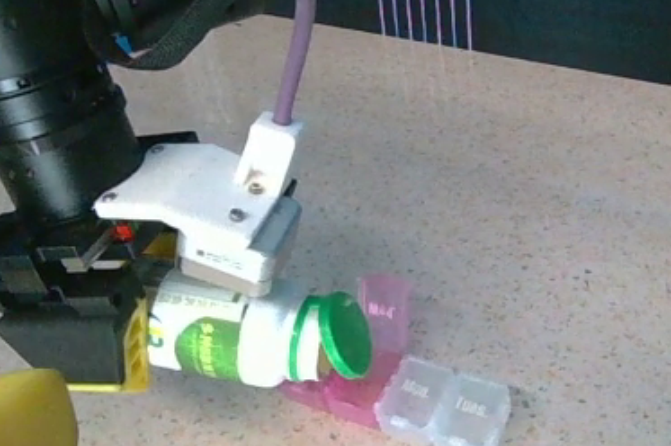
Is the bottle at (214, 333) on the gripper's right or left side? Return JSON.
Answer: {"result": "left"}
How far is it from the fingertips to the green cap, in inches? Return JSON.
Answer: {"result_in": 9}
